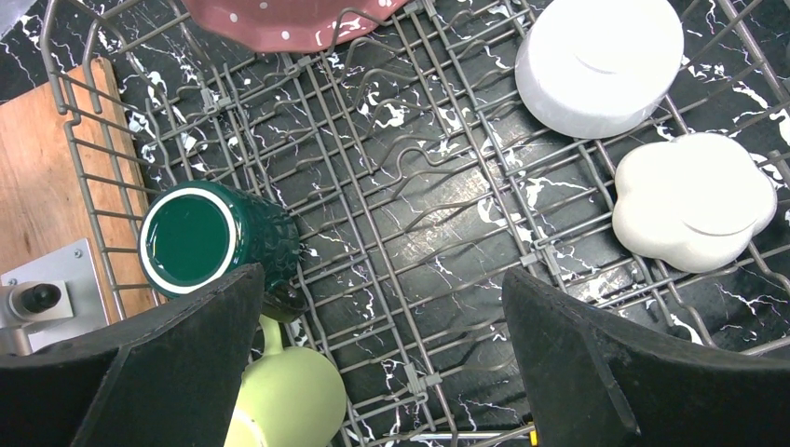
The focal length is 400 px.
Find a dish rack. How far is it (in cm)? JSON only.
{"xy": [376, 130], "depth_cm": 34.4}
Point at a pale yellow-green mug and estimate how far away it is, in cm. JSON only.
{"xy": [289, 410], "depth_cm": 24.7}
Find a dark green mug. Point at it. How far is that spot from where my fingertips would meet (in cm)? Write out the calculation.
Where the fingertips would meet: pixel (380, 275), depth: about 14.9 cm
Dark green mug: pixel (215, 228), depth: about 25.8 cm
Ahead = object depth - fingertip depth = 25.8 - 14.9 = 10.9 cm
Right of the fingertips: about -10.8 cm
Down from the fingertips: about -1.7 cm
Distance = sqrt(ahead^2 + right^2 + down^2) = sqrt(10.9^2 + (-10.8)^2 + (-1.7)^2) = 15.4 cm
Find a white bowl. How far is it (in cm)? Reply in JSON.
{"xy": [599, 56], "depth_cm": 25.5}
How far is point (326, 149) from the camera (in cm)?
34.9
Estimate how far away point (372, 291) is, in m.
0.331
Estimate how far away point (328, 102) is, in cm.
35.4
